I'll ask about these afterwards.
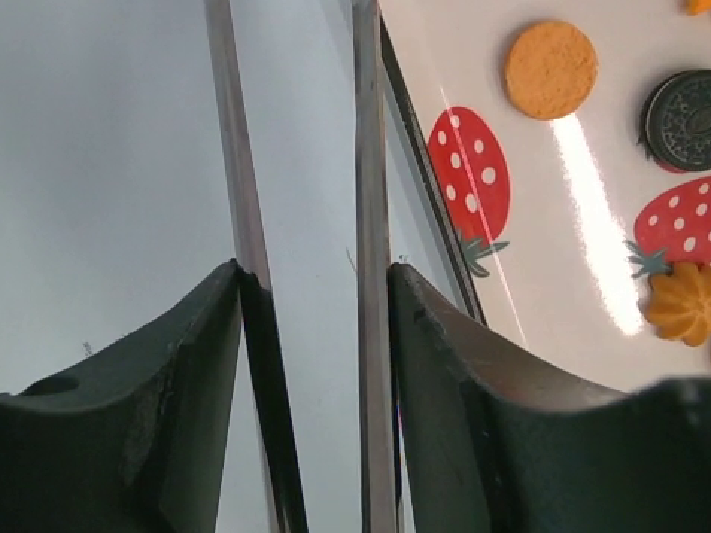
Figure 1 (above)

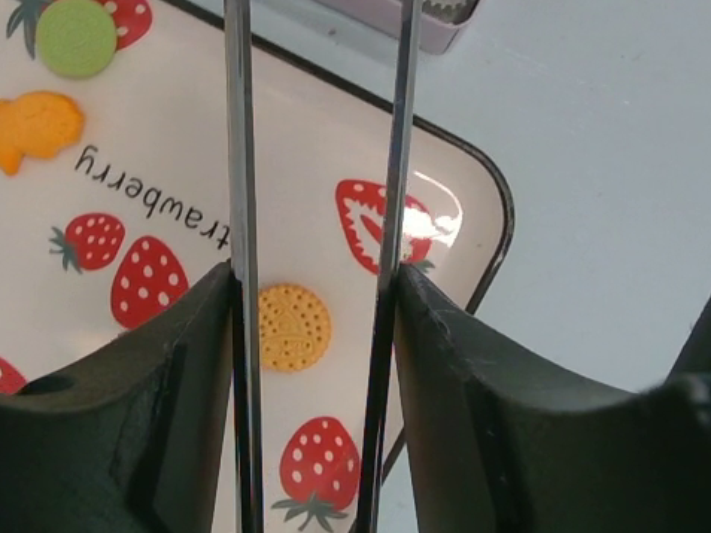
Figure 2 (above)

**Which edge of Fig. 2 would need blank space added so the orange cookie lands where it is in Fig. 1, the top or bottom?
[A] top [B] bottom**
B

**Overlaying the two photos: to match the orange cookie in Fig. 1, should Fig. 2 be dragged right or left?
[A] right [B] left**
A

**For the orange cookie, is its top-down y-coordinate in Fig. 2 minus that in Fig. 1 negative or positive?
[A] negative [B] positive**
B

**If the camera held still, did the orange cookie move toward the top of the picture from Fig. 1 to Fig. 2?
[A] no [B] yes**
A

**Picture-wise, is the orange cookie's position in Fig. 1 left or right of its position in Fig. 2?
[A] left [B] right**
B

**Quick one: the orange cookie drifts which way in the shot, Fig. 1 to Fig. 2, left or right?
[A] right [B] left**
B

